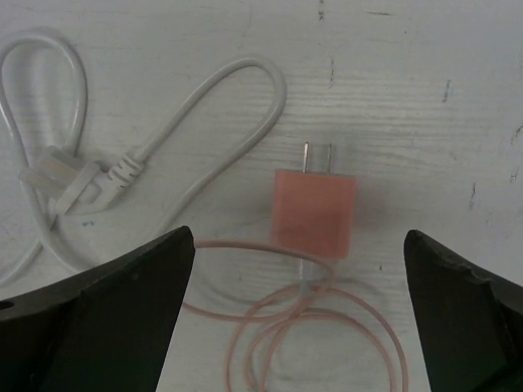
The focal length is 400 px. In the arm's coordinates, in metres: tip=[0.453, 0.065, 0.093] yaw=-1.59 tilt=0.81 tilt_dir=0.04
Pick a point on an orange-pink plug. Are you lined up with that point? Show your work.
Orange-pink plug: at (312, 202)
Where the gripper would land if lowered vertically: (308, 219)
Offset right in the image ~ 0.002 m
Offset up in the image ~ 0.009 m
Image right, in the arm's axes = (cos(yaw), sin(yaw)) = (cos(-1.59), sin(-1.59)) = (-0.019, -1.000)
Image up, in the arm's axes = (-sin(yaw), cos(yaw)) = (1.000, -0.019)
Move = offset right * image right + offset up * image up = 0.002 * (-0.019, -1.000) + 0.009 * (1.000, -0.019) = (0.009, -0.002) m
New position = tip + move = (0.453, 0.065) + (0.009, -0.002) = (0.462, 0.063) m
Distance to move = sqrt(0.009**2 + (-0.002)**2) = 0.009 m
Lined up (within 0.02 m)? 0.009 < 0.02, so yes
